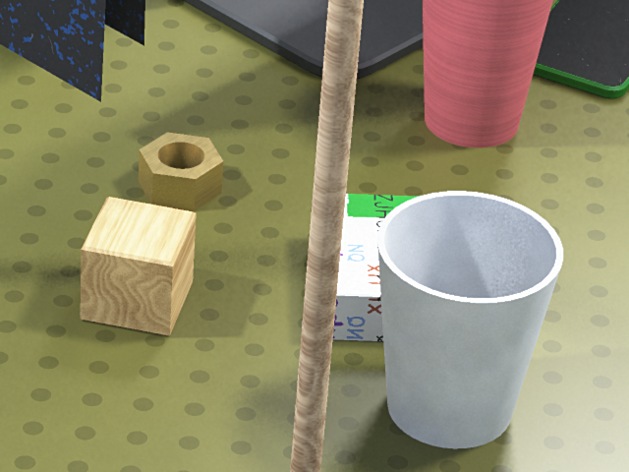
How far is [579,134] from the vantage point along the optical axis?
1410 millimetres

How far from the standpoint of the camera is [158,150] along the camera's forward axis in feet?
4.38

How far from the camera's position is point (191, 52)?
145.0 cm

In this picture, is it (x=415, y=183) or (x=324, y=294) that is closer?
(x=324, y=294)

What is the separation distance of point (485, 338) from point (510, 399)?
55mm

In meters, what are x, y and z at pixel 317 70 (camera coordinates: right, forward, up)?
(0.002, 1.435, 0.092)

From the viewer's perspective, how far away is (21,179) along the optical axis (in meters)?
1.34

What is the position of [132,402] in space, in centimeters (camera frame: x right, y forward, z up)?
(-8.5, 120.2, -7.8)

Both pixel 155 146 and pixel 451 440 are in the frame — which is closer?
pixel 451 440

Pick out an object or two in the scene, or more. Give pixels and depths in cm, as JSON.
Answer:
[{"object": "nut", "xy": [180, 171], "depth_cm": 132.0}, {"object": "cup", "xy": [456, 339], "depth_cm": 114.1}]

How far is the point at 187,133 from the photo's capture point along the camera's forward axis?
54.53 inches

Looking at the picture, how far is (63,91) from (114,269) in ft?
0.69

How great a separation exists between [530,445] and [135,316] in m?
0.20

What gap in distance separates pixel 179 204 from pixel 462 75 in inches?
6.57

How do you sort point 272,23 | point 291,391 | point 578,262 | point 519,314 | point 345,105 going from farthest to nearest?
point 272,23
point 578,262
point 291,391
point 519,314
point 345,105

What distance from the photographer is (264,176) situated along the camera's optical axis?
1.36m

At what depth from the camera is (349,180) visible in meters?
1.36

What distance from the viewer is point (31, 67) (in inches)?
56.18
